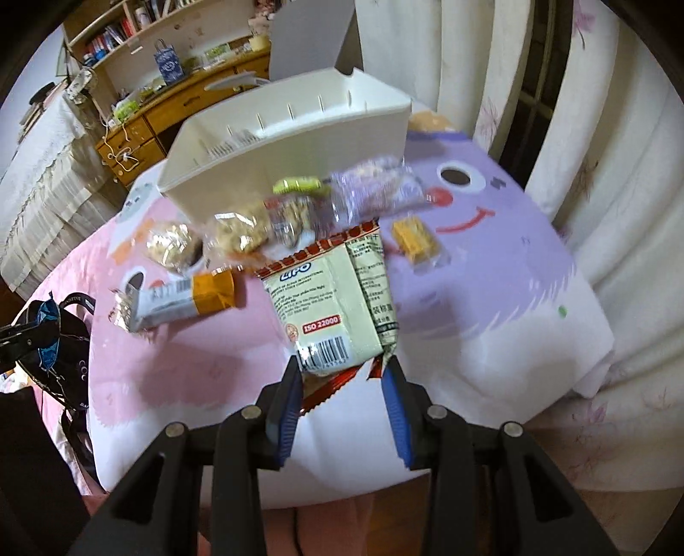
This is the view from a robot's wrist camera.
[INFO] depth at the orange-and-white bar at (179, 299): 219 mm
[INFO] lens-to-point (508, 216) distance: 252 mm
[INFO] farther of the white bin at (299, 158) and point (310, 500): the white bin at (299, 158)
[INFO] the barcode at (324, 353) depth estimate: 105 mm
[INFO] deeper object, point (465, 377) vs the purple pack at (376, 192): the purple pack at (376, 192)
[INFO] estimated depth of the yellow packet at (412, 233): 232 mm
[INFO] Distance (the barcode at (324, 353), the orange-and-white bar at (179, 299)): 190 mm
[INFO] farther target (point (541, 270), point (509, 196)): point (509, 196)
